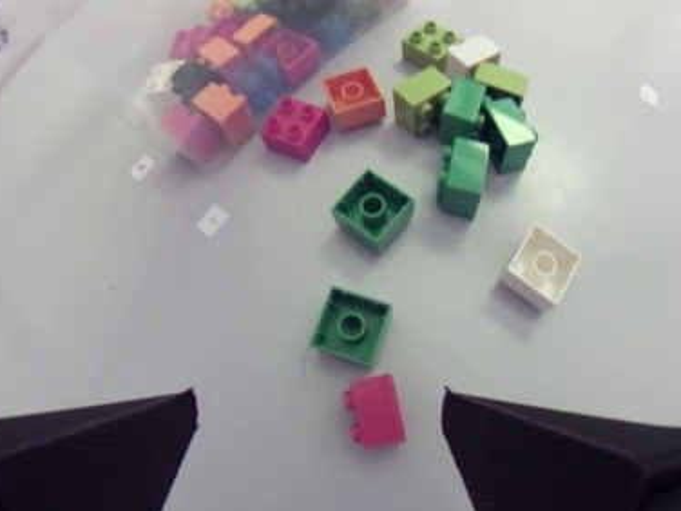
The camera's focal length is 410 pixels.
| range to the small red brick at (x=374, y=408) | 175 millimetres |
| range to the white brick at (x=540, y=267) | 185 millimetres |
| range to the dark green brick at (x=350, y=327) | 206 millimetres |
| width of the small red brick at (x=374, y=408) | 21 millimetres |
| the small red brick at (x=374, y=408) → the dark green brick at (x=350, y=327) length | 47 millimetres |
